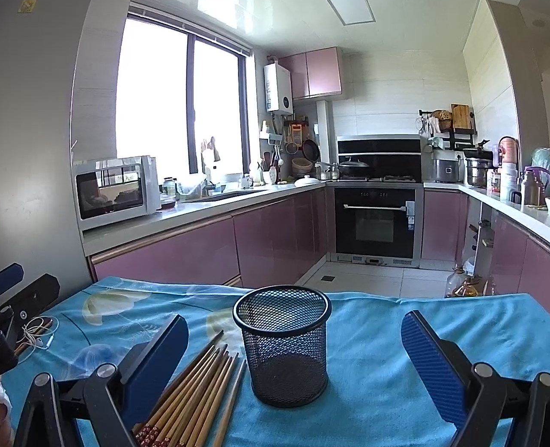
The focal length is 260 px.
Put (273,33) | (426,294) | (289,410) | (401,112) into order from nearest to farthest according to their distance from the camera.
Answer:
(289,410)
(426,294)
(273,33)
(401,112)

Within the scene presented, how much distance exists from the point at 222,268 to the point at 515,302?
1.153 metres

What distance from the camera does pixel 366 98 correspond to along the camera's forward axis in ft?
8.524

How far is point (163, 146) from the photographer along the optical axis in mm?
1689

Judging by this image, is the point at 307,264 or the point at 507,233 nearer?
the point at 507,233

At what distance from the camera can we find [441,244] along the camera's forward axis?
203.7 centimetres

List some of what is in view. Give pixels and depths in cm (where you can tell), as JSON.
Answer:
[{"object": "floral blue tablecloth", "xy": [378, 375], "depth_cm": 23.7}, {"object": "rice cooker", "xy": [446, 169], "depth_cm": 204.0}, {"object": "pale counter", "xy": [172, 221], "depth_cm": 96.5}, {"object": "built-in black oven", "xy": [375, 223], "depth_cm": 232.3}, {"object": "white microwave", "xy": [114, 193], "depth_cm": 90.5}, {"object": "big window", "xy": [180, 97]}]

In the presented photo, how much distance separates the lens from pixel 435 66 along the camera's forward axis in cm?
209.9

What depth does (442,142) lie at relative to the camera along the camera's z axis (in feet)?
7.363

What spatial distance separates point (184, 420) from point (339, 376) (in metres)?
0.173

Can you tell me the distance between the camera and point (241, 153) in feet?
8.445

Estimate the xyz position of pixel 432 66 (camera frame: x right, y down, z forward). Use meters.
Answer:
(1.666, -1.770, 2.120)

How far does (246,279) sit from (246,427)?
4.033 ft

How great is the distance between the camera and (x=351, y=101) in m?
2.689

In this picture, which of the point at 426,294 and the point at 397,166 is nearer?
the point at 426,294

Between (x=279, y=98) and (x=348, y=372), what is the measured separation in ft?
8.890

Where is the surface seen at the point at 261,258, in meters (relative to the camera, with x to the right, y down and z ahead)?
(-0.083, 0.207, 1.547)

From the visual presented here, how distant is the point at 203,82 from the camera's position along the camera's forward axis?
1.989 m
